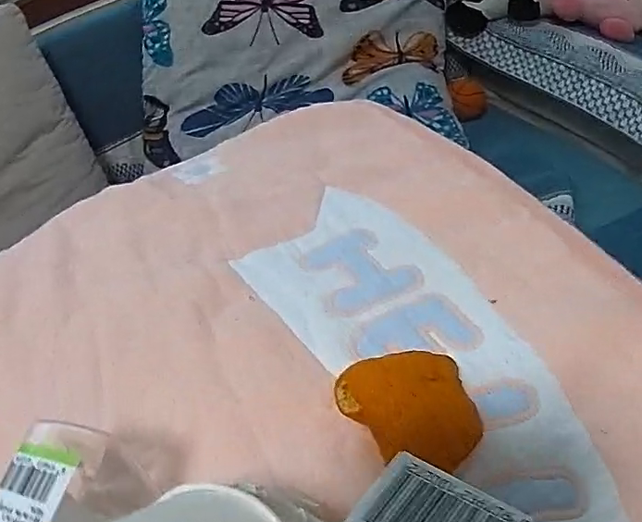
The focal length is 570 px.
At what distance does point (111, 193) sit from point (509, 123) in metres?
0.883

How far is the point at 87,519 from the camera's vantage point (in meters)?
0.154

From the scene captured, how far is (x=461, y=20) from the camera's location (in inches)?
44.21

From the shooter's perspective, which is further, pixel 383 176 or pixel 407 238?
pixel 383 176

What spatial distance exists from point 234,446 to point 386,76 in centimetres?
91.7

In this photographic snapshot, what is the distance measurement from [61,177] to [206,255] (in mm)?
727

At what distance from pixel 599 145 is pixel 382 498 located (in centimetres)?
97.3

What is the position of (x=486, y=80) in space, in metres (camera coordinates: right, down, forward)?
(0.332, -0.400, 1.151)

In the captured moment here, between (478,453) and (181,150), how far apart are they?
2.901ft

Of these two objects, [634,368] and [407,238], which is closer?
[634,368]

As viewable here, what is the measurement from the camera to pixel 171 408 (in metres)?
0.241

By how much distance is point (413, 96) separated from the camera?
3.309 ft

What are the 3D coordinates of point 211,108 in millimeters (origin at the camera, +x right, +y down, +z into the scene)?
(-198, -277, 985)

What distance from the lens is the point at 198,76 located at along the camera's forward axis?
0.973m

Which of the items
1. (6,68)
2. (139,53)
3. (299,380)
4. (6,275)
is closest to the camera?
(299,380)

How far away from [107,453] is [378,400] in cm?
9.5

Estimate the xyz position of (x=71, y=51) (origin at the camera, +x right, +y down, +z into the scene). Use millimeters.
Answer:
(-465, -413, 945)

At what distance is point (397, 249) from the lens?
12.03 inches

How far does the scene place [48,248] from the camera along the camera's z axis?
0.366 metres

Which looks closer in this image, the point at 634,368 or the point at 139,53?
the point at 634,368

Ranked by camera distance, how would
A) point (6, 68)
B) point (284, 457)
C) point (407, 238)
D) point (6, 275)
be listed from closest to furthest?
1. point (284, 457)
2. point (407, 238)
3. point (6, 275)
4. point (6, 68)

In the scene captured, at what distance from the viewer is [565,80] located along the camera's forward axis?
0.950 meters

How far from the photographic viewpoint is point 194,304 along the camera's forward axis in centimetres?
29.3
